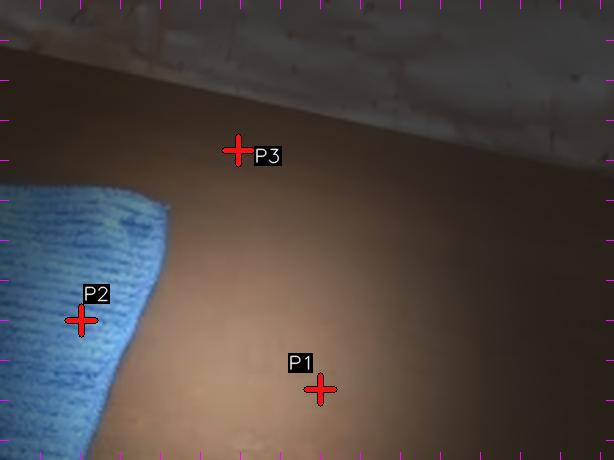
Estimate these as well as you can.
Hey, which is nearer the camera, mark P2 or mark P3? Mark P2, it seems.
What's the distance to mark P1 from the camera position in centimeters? Looks like 37.3 cm.
